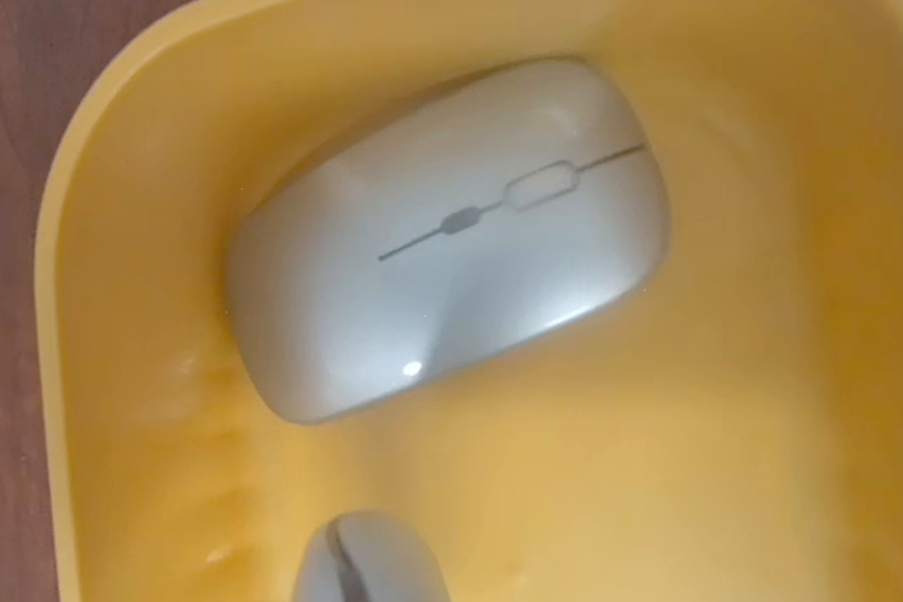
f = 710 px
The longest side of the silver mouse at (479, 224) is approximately 4.4 inches.
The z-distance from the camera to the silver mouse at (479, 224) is 6.2 inches.
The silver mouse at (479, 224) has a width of 2.2 inches.
